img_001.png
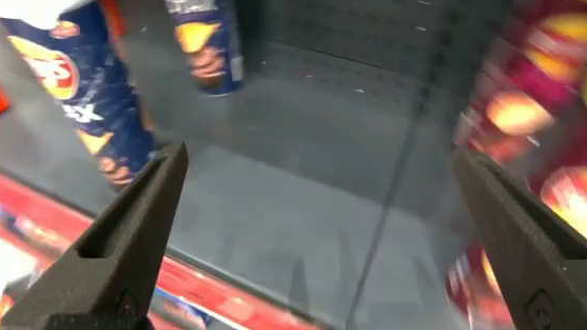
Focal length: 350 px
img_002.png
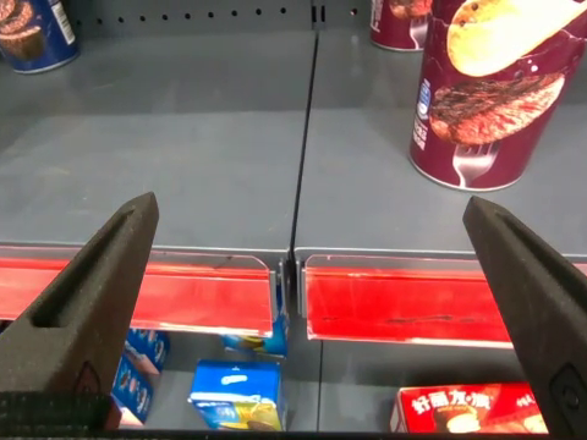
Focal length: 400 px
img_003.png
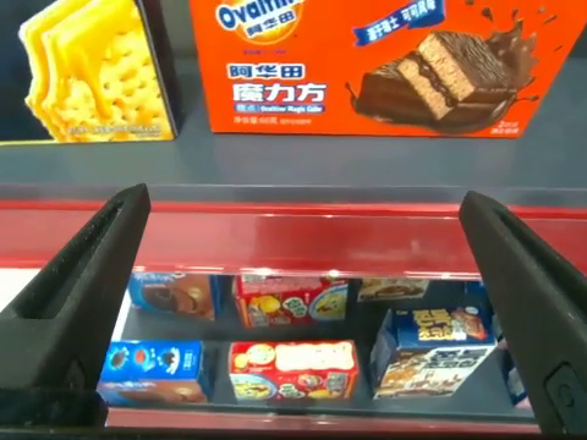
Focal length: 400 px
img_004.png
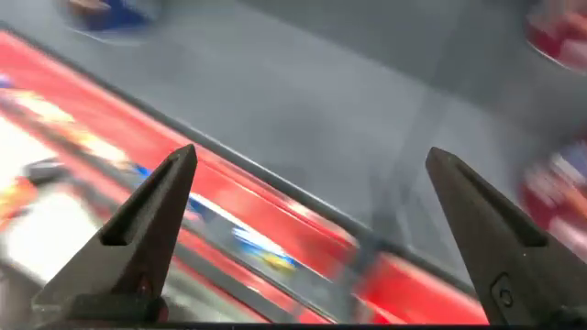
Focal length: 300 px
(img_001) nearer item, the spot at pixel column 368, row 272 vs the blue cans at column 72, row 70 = the blue cans at column 72, row 70
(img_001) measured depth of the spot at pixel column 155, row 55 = 51.8 centimetres
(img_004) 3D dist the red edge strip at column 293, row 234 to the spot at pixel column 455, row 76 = 18.6 centimetres
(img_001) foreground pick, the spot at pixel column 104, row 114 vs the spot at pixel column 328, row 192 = the spot at pixel column 104, row 114
